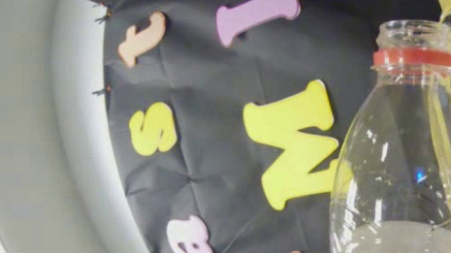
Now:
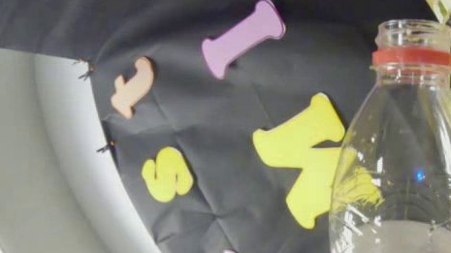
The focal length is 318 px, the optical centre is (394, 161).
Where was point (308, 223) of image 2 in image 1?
[279, 204]
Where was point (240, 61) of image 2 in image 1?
[249, 34]
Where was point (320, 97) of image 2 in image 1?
[317, 83]
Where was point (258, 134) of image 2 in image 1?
[250, 107]
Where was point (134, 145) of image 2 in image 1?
[128, 95]
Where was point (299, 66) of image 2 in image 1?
[304, 49]
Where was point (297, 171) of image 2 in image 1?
[279, 150]
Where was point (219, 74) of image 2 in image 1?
[226, 42]
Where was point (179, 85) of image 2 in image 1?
[186, 46]
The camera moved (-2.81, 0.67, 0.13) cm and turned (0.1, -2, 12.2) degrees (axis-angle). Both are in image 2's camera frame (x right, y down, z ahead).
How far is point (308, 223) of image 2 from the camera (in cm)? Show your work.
In image 1: (279, 204)
Lens distortion: too large to triangulate
Estimated depth ≈ 95.2 cm
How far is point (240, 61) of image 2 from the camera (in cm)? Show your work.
In image 1: (249, 34)
Lens distortion: too large to triangulate
Estimated depth ≈ 85.7 cm
